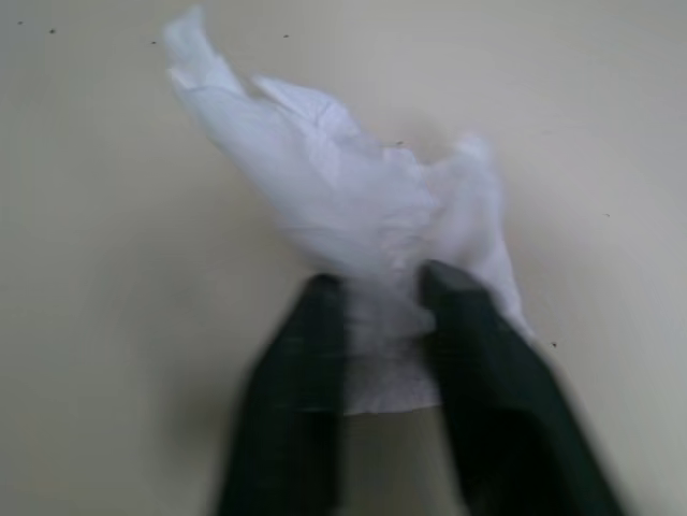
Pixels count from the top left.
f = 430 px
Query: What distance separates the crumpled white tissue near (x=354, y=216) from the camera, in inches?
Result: ~3.6 inches
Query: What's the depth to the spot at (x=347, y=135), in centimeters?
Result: ~10.8 centimeters
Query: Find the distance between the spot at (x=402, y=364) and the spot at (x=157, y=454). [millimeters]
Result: ~50 millimeters
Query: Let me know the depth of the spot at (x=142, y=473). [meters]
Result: ~0.077 meters
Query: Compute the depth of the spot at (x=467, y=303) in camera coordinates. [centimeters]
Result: ~7.3 centimeters
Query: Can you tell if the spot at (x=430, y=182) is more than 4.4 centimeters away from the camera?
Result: yes
